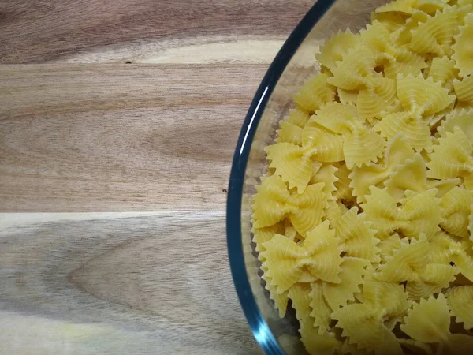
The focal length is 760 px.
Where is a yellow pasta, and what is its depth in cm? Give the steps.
Pixel: (404, 216)
Opposite edges: (363, 210), (441, 215)
Size in pixels = sqrt((441 - 363)**2 + (215 - 210)**2) = 78 px
Physical size ~ 3.7 cm
Depth = focal length * physical size / size in pixels = 760 * 3.7 / 78 = 36.1 cm
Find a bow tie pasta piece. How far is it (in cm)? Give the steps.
Pixel: (303, 257)
Opposite edges: (264, 266), (340, 248)
Size in pixels = sqrt((340 - 264)**2 + (266 - 248)**2) = 78 px
Physical size ~ 3.7 cm
Depth = focal length * physical size / size in pixels = 760 * 3.7 / 78 = 36.1 cm
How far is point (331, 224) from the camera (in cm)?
37.0
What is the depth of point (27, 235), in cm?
42.8
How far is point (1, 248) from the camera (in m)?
0.43
